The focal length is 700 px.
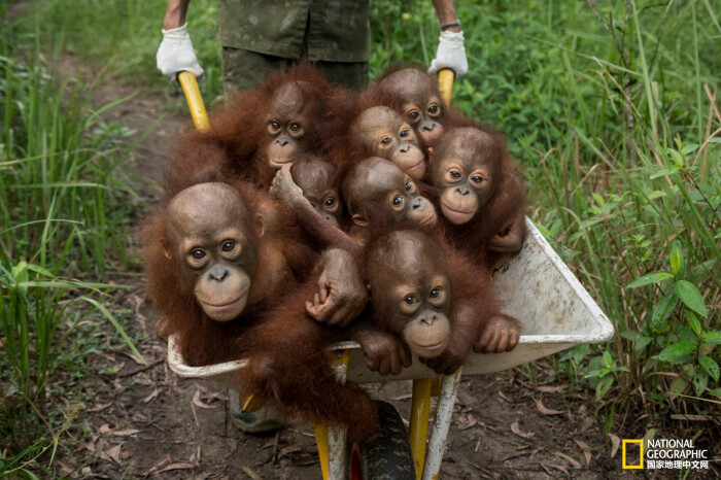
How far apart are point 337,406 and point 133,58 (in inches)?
223

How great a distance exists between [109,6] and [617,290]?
6618 millimetres

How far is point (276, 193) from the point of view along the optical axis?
232cm

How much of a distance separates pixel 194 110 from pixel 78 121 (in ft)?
5.74

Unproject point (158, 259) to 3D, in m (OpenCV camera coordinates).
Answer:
(-0.59, 0.06, 2.02)

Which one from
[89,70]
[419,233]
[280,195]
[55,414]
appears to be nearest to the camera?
[419,233]

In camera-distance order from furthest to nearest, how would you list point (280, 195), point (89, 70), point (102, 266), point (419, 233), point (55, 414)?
point (89, 70)
point (102, 266)
point (55, 414)
point (280, 195)
point (419, 233)

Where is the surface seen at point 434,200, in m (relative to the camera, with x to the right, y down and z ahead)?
(0.25, -0.13, 2.33)

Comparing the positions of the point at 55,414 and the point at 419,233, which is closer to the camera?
the point at 419,233

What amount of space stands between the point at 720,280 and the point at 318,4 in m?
1.94

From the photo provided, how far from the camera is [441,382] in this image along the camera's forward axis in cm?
205

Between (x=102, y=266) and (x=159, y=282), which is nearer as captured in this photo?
(x=159, y=282)

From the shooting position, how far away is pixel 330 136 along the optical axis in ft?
8.57

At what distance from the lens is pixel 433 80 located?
272cm

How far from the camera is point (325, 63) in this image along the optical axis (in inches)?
126

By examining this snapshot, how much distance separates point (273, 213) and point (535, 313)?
0.87 meters

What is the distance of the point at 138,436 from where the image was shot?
2.80m

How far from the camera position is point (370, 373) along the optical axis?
192 centimetres

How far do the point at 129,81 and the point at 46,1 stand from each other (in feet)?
6.69

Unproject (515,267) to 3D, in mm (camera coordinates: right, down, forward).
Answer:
(527, 93, 2367)

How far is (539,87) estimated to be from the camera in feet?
13.5

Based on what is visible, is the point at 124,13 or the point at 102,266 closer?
the point at 102,266

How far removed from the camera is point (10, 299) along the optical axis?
2.46 meters
